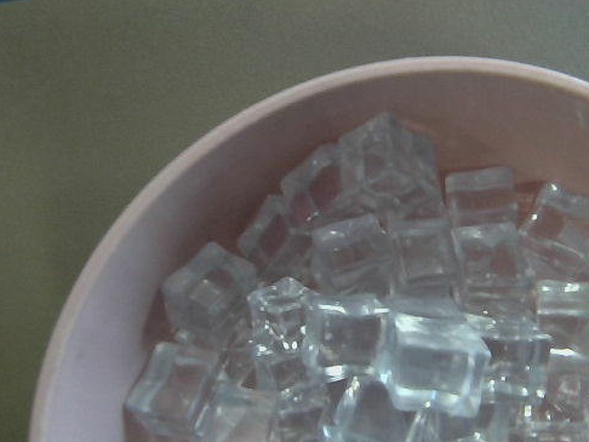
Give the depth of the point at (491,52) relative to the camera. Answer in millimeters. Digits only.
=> 234
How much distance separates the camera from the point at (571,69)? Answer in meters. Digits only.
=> 0.236
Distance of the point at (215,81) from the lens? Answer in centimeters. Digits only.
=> 22.9
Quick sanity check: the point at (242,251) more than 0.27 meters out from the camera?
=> No.
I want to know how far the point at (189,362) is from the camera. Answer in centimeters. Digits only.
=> 18.1
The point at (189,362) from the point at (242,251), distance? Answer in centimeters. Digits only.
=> 4.0
